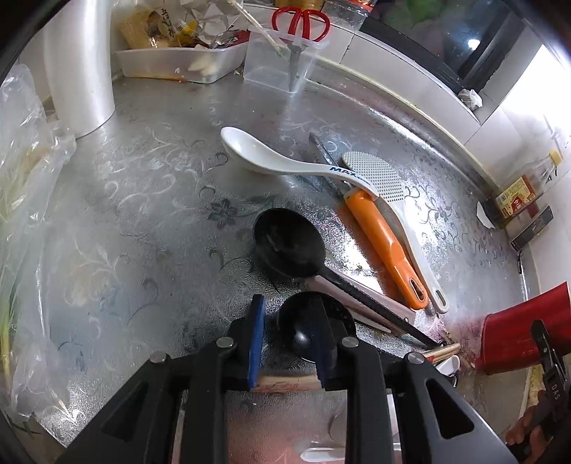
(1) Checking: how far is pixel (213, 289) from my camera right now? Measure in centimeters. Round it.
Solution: 13 cm.
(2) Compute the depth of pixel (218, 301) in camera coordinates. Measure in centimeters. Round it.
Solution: Roughly 13 cm.
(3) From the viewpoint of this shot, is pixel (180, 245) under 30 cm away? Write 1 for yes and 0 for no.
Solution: 1
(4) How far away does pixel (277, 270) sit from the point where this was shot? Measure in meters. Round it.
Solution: Looks like 0.13 m.
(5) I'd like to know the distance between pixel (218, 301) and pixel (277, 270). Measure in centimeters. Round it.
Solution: My estimate is 4 cm.
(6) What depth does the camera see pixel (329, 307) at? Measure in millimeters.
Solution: That's 117 mm.
